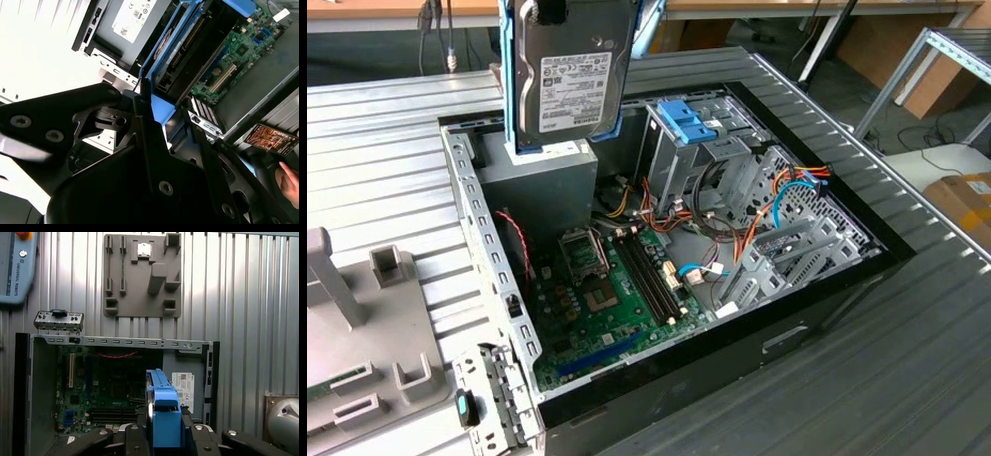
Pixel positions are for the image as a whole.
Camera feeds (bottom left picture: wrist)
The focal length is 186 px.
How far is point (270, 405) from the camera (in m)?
0.512
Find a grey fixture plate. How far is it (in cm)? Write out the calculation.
Position in the image: (142, 276)
Edges: (103, 275), (181, 275)
Apparent size = 181 − 103 = 78 px
Real size ≈ 20.1 cm
Distance from the camera = focal length × real size / apparent size = 186 × 20.1 / 78 = 47.9 cm
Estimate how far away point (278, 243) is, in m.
0.521
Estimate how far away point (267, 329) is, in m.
0.518
